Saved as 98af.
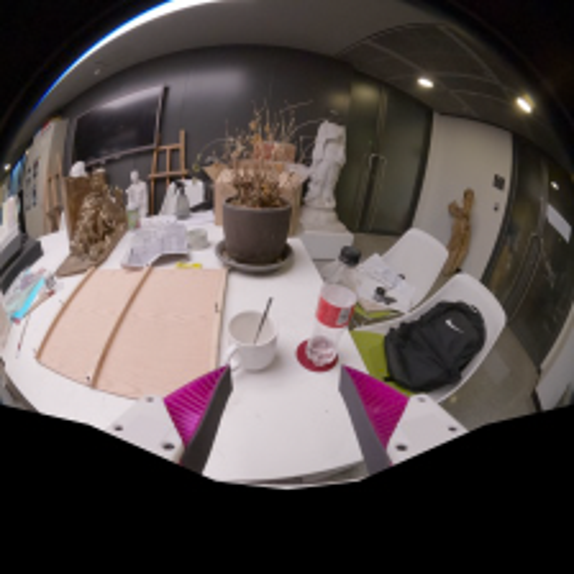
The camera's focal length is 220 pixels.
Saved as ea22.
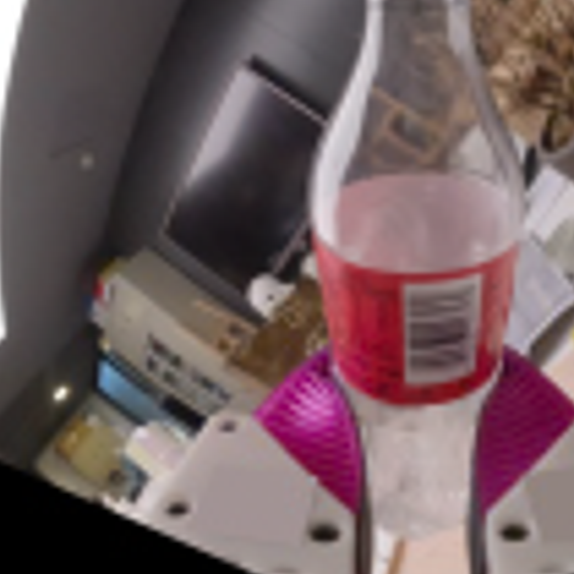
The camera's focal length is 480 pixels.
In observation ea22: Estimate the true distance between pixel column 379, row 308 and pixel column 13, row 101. 253.4 cm
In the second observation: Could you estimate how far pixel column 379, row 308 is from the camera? 9.5 cm
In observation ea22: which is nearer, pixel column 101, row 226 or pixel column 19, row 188 pixel column 19, row 188
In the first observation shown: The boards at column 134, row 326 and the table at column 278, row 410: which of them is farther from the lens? the boards
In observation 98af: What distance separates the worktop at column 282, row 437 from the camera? 30.0 cm
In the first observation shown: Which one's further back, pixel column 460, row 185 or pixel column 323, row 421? pixel column 460, row 185
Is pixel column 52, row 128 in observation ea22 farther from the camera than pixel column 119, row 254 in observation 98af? yes
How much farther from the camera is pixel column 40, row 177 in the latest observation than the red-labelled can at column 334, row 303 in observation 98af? 232.1 cm
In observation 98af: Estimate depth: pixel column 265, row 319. 41.9 cm
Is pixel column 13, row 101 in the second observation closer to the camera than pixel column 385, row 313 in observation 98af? no
